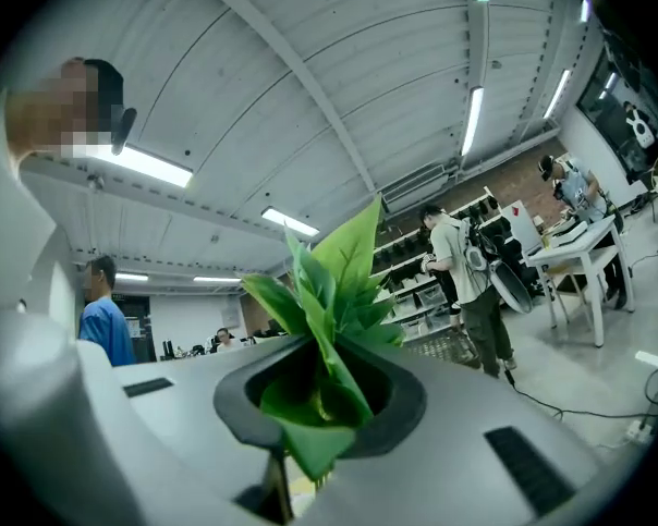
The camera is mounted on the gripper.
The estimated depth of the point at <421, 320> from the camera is 2.50 metres.
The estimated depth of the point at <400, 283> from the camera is 2.75 metres.
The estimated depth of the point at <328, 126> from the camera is 1.50 metres.
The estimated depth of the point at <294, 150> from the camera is 1.68 metres.
